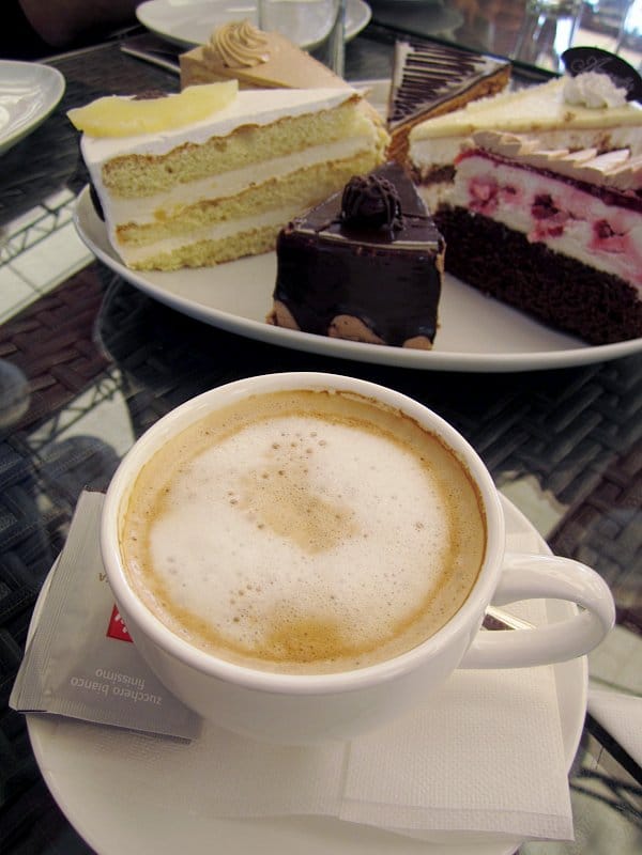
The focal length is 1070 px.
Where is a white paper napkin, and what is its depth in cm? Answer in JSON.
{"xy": [377, 771], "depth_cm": 25.1}
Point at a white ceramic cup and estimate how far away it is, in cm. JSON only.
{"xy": [379, 680], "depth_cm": 22.7}
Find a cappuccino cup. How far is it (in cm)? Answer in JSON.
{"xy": [323, 560], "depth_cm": 25.1}
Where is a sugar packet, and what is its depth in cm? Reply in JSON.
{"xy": [91, 648], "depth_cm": 27.2}
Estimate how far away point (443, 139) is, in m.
0.543
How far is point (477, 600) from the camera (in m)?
0.240
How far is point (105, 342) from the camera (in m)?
0.425
